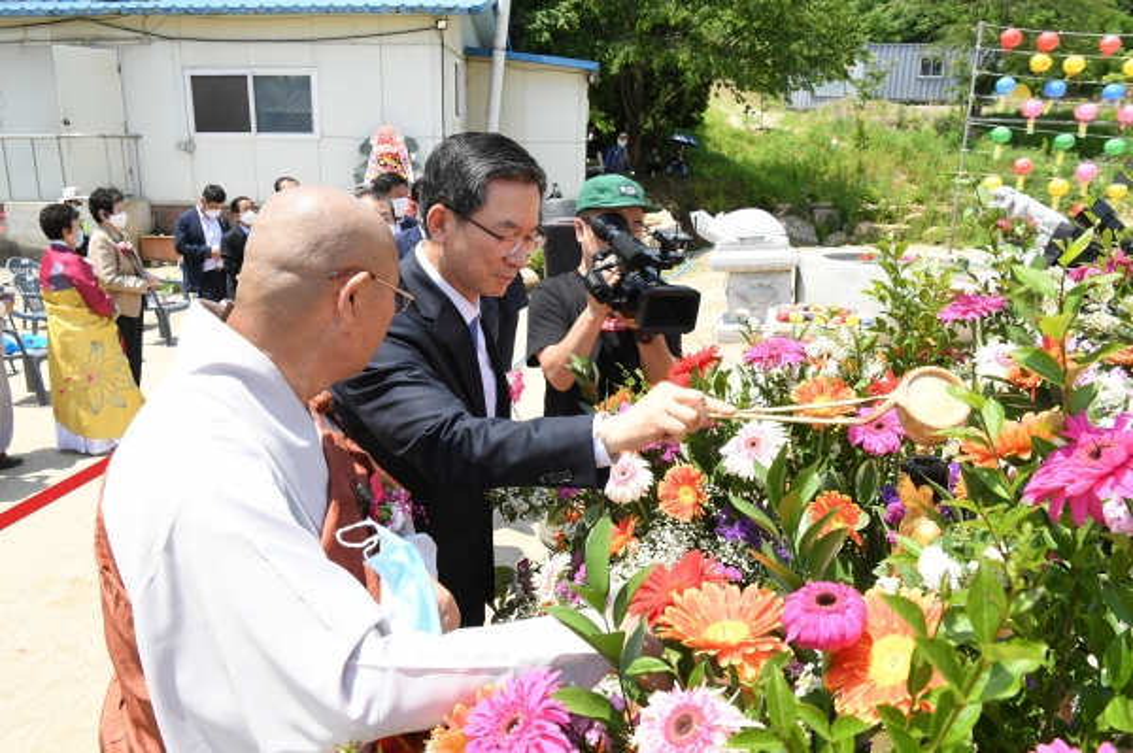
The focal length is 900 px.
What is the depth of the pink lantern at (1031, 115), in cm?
994.5
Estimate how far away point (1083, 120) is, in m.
9.82
